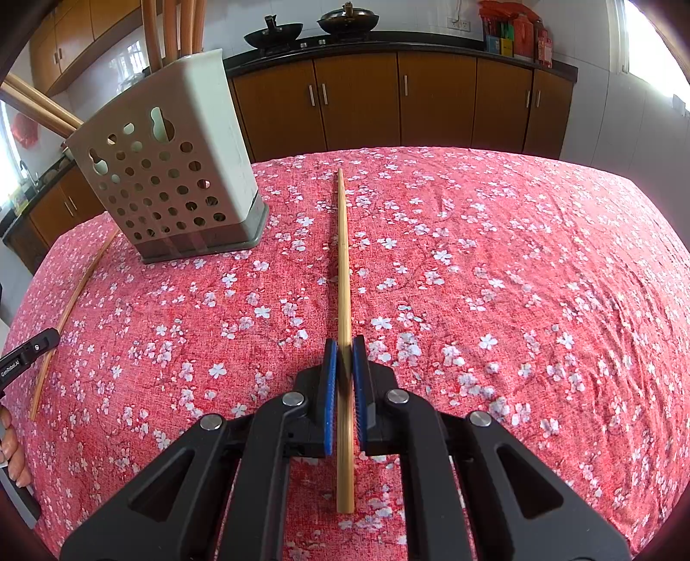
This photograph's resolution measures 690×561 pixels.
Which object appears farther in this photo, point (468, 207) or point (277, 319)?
point (468, 207)

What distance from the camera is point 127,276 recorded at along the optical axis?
0.194 metres

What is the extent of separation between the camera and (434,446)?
5.6cm

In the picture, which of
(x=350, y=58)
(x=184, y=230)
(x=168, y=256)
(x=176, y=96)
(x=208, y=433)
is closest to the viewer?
(x=208, y=433)

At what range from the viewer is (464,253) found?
16.8cm

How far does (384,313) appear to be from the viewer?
5.68 inches

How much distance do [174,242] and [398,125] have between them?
4.229 feet

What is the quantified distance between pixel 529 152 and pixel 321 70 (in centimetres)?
129.6

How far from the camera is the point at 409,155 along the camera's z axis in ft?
0.886

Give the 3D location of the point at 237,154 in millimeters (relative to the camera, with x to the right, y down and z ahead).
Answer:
(-75, -89, 161)

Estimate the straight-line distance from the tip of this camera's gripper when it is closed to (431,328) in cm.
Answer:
4.7

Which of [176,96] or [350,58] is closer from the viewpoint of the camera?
[176,96]

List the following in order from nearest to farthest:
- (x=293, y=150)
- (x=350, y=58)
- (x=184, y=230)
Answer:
(x=184, y=230), (x=350, y=58), (x=293, y=150)

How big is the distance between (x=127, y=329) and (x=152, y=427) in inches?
3.45

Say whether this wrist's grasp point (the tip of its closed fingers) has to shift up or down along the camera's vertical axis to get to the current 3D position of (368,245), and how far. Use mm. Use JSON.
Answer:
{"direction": "up", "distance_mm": 60}

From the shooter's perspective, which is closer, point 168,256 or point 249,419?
point 249,419

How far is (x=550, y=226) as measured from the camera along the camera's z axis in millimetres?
181

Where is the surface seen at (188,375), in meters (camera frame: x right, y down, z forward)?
(-0.090, 0.055, 0.128)

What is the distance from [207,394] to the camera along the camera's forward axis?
12.1cm

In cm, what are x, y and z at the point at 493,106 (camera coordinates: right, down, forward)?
(79.8, -92.9, 103.2)

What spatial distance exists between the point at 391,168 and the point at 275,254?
0.495ft

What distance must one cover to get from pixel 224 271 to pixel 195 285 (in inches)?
0.99

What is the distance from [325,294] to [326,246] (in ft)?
0.139

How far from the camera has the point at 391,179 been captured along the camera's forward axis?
0.236m

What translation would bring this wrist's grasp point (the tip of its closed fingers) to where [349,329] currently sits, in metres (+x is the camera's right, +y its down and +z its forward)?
(0.001, -0.012, 0.006)

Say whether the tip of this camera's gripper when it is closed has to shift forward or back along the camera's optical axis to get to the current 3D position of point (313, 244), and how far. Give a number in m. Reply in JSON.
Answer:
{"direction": "forward", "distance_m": 0.058}

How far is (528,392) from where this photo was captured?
10.3 cm
